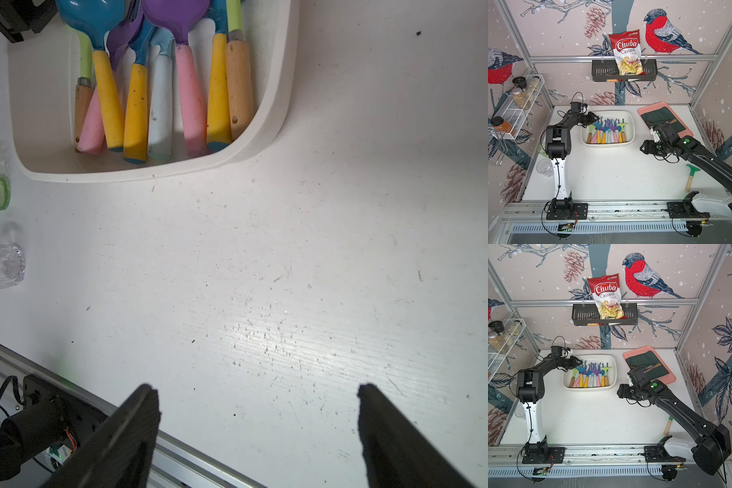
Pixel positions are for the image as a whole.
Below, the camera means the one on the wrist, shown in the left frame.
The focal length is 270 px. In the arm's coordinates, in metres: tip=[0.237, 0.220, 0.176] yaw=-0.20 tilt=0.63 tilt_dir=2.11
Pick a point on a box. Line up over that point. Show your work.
Box: pixel (281, 84)
Where the gripper would land: (336, 300)
Offset right in the picture ≈ -0.027 m
Offset up in the picture ≈ 0.150 m
Picture right, in the arm's axes = (cos(yaw), sin(yaw)) = (cos(-0.20), sin(-0.20)) = (0.980, -0.199)
Picture up, in the arm's axes = (-sin(yaw), cos(yaw)) = (0.199, 0.980)
Move = offset right × picture right + offset up × picture up = -0.027 × (0.980, -0.199) + 0.150 × (0.199, 0.980) = (0.003, 0.152) m
Target = tip + move = (0.237, 0.220) + (0.003, 0.152) = (0.240, 0.372) m
Length of the move = √(0.003² + 0.152²) = 0.152 m
Lined up to begin with (within 0.02 m)? 0.152 ≥ 0.02, so no
